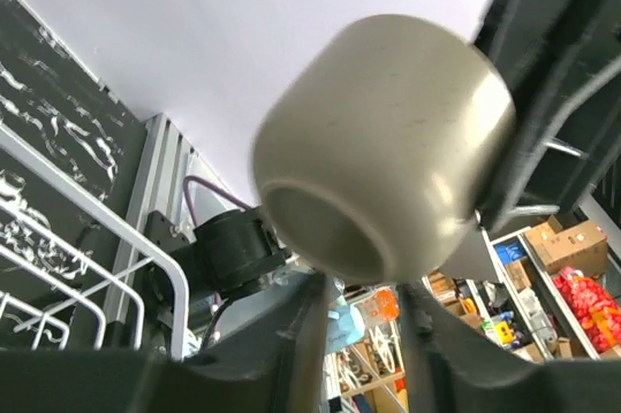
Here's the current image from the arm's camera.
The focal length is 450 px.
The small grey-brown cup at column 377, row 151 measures 0.057 m across.
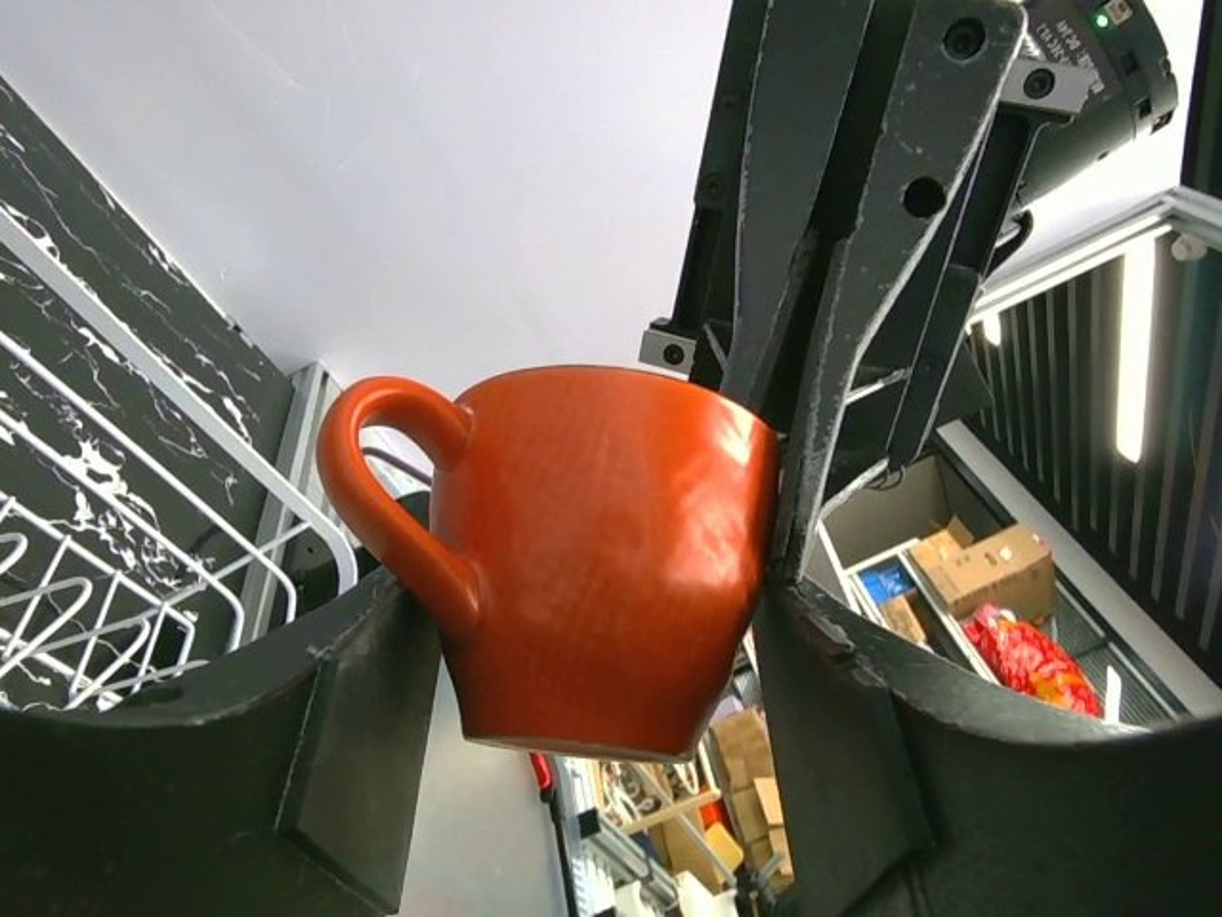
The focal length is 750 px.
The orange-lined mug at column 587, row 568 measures 0.062 m across.
